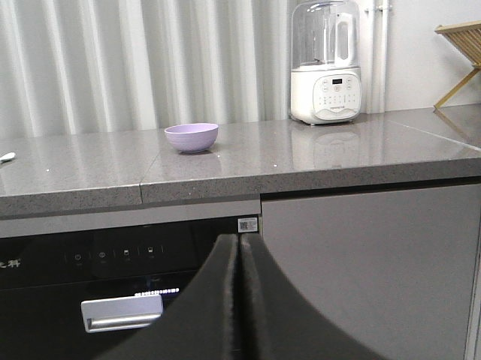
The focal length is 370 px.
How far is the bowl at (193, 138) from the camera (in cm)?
86.8
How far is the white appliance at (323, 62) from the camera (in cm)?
119.8
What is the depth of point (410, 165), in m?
0.719
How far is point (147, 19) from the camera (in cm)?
121.3
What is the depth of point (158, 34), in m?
1.247
